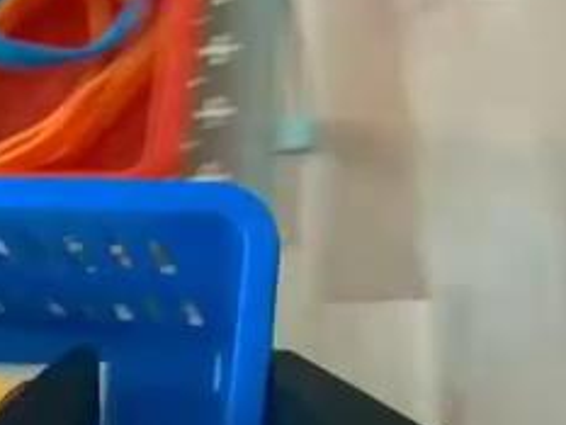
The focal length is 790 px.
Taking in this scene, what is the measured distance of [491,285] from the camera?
0.30m

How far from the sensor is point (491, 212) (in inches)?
12.06

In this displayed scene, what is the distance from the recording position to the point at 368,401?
3.60 inches

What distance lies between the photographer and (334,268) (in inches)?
11.97

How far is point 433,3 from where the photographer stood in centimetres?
33.9

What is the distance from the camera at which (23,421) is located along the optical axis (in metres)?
0.08

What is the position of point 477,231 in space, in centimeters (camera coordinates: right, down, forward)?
(6.7, 0.8, 30.4)

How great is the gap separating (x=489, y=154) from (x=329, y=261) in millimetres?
70

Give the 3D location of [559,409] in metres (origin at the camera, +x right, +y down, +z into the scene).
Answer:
(0.089, 0.065, 0.280)

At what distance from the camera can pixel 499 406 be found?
282 millimetres

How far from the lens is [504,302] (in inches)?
11.59

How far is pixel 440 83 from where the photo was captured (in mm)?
326

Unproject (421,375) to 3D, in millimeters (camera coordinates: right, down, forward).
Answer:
(46, 57, 288)
